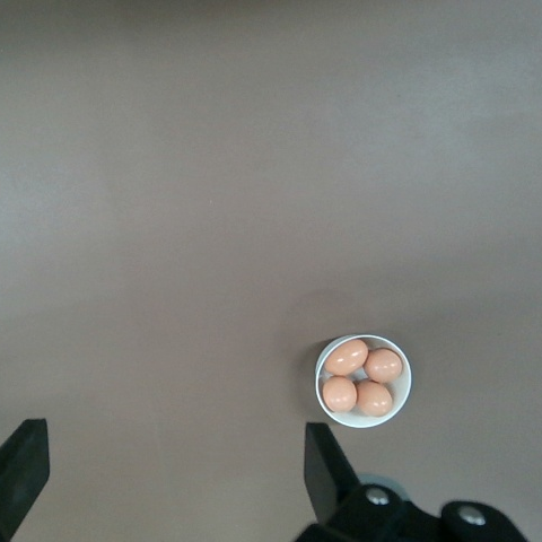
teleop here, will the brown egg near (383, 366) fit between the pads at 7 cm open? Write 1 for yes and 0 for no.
1
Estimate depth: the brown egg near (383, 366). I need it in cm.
53.1 cm.
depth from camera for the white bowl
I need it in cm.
54.5 cm.
